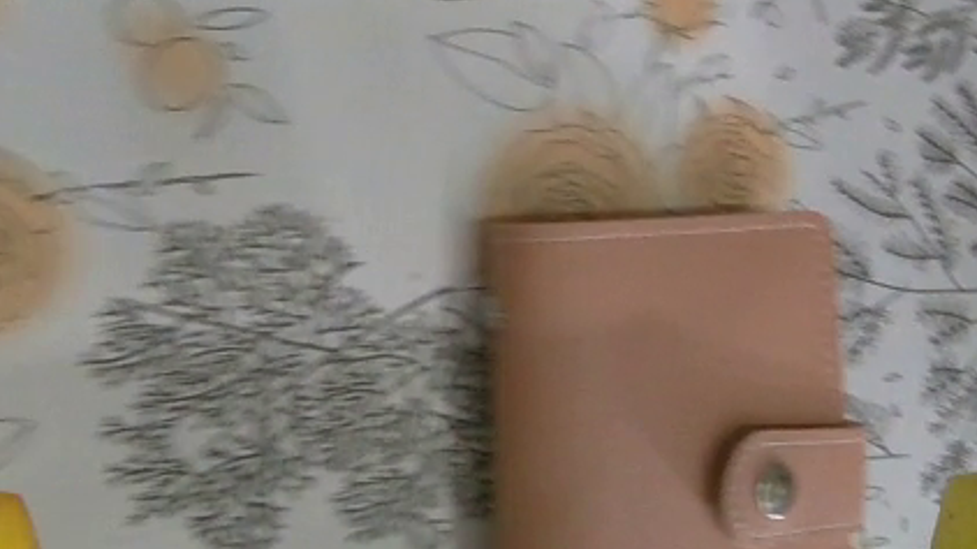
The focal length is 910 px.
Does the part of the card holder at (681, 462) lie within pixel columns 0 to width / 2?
No
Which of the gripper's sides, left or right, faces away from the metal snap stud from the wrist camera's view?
Left
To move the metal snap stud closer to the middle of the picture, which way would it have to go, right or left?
Left
